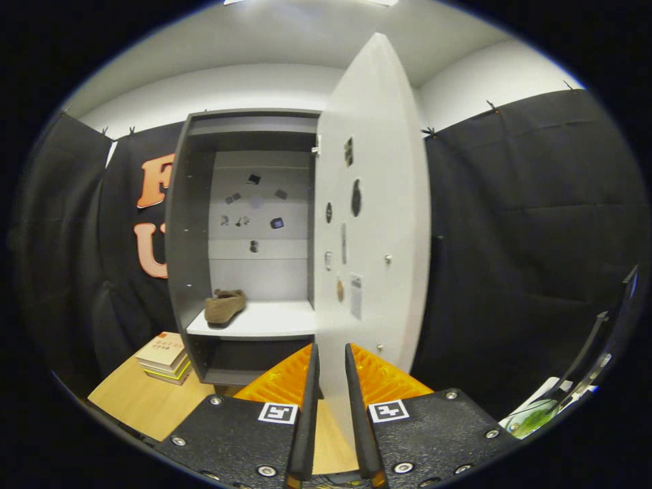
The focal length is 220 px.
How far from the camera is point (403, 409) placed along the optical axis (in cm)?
5.7

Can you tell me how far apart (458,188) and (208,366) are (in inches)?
49.30

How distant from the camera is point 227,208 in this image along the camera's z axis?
69.6cm

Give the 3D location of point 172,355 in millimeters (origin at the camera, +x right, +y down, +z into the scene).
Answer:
(-504, 408, 508)

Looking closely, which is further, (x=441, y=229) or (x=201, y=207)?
(x=441, y=229)

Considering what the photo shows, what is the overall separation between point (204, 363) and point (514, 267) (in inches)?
43.48

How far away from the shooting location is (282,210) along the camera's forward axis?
743 mm

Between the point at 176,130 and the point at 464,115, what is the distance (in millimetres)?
1648

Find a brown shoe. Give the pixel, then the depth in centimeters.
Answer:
(224, 305), 45.5 centimeters

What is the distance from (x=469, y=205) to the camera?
831 millimetres

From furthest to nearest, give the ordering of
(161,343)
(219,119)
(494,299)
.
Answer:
(494,299) → (161,343) → (219,119)

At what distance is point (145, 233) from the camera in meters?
0.747

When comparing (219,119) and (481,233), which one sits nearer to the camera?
(219,119)

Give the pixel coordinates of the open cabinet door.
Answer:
(373, 224)

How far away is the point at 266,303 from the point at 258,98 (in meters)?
1.280

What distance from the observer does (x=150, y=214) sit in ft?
2.452

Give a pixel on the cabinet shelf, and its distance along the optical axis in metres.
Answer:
[267, 321], 0.512 metres

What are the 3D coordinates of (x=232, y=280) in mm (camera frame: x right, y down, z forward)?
(-319, 137, 705)

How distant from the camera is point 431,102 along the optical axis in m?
1.235

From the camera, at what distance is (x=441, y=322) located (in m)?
0.952
